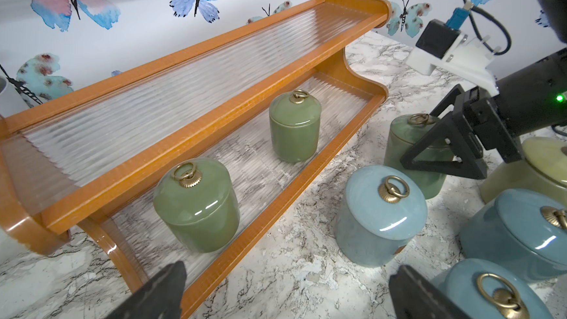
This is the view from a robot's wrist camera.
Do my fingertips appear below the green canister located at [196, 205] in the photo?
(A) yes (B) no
A
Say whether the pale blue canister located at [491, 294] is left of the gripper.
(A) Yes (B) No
B
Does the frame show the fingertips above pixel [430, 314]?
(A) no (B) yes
B
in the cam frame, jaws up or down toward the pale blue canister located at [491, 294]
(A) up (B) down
B
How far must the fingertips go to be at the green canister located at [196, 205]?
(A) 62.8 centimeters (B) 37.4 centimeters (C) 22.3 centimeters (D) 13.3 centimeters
D
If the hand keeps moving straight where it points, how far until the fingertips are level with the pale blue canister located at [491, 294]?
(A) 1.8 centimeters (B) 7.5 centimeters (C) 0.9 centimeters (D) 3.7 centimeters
D
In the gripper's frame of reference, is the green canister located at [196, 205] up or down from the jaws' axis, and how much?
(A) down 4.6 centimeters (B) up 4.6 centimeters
A
